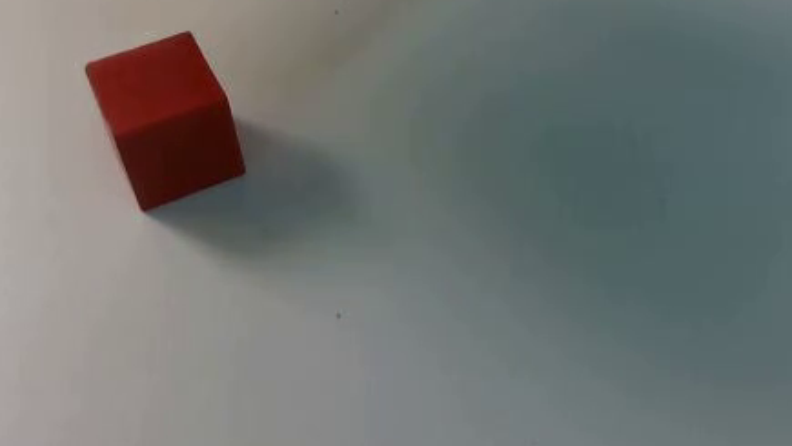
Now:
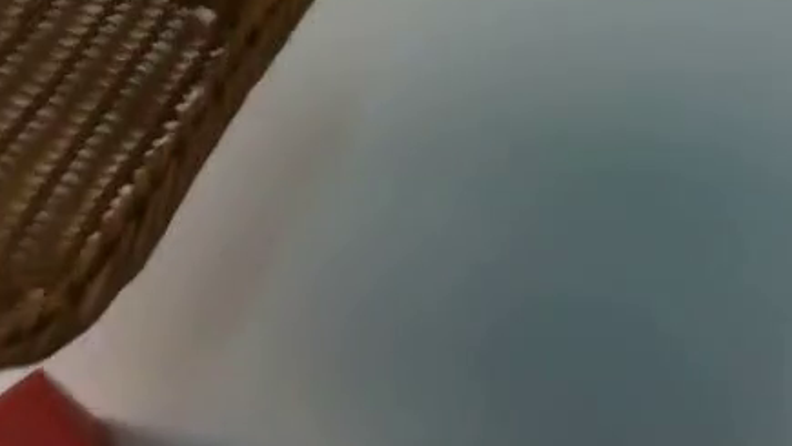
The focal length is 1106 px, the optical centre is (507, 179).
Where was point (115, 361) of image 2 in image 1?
[228, 76]
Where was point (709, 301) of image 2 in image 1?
[753, 124]
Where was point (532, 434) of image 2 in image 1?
[588, 189]
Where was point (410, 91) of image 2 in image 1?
out of view
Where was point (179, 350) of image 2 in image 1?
[286, 79]
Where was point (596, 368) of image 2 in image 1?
[650, 154]
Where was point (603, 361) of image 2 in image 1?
[657, 150]
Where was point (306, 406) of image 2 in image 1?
[393, 137]
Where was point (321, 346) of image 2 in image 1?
[412, 98]
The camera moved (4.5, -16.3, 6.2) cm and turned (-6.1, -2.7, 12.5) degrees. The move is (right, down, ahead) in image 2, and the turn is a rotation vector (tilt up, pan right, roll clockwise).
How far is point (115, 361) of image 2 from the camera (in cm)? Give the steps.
Same point in image 1: (228, 76)
Lens distortion: small
Without the rotation = (228, 76) rotated by (6.1, 2.7, -12.5) degrees = (251, 16)
Shift in y = 16 - 361 = -345 px
Pixels from centre = 16 - 179 = -163 px
Depth = (focal length · move down - pixels from centre · move ahead) / shift = (1106 · (-16.3) - (-163) · 6.2) / (-345) = (-18027.8 - (-1010.6)) / (-345) = -17017.2 / (-345) = 49.3 cm
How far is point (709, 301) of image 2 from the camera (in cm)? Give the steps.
Same point in image 1: (753, 124)
Lens distortion: small
Without the rotation = (753, 124) rotated by (6.1, 2.7, -12.5) degrees = (780, -55)
Shift in y = -55 - 301 = -356 px
Pixels from centre = -55 - 179 = -234 px
Depth = (focal length · move down - pixels from centre · move ahead) / shift = (1106 · (-16.3) - (-234) · 6.2) / (-356) = (-18027.8 - (-1450.8)) / (-356) = -16577 / (-356) = 46.6 cm
